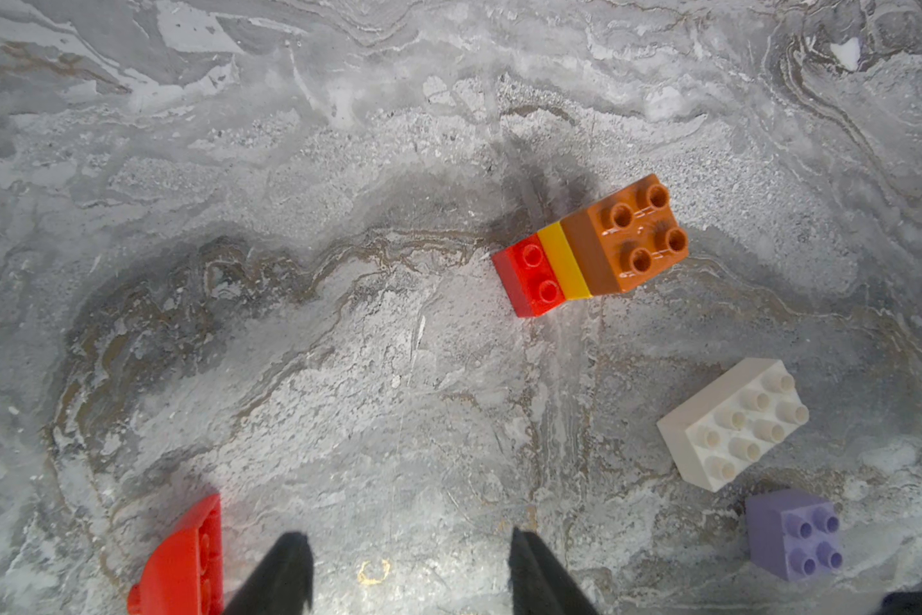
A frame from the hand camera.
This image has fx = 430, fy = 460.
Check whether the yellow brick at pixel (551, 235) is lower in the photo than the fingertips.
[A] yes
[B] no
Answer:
[B]
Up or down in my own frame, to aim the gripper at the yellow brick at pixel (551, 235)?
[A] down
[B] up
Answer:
[B]
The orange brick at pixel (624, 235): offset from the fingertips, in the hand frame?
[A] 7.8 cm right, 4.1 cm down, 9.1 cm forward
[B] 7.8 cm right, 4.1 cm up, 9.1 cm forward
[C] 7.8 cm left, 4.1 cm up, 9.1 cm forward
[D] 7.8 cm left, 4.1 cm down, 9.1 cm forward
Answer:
[B]
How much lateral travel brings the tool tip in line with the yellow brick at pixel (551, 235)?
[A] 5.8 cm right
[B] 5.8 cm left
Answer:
[A]
